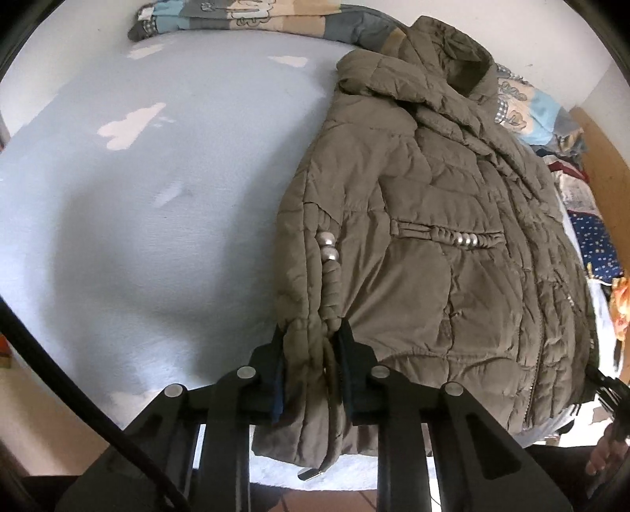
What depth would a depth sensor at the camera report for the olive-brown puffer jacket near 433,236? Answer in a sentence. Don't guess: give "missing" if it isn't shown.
From the lens, the olive-brown puffer jacket near 433,236 is about 16.3 cm away.
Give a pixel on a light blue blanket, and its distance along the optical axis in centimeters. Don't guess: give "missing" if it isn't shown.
157,217, 15.7 cm
